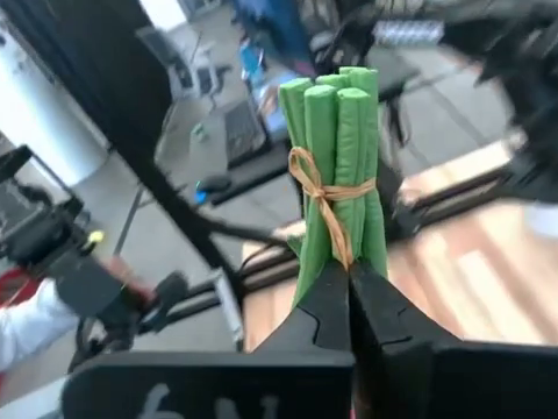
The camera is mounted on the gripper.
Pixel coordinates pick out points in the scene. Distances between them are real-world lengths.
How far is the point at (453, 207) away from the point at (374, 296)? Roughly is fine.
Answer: 81 cm
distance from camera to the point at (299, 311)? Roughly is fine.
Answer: 7 cm
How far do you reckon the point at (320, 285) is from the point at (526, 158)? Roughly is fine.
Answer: 47 cm
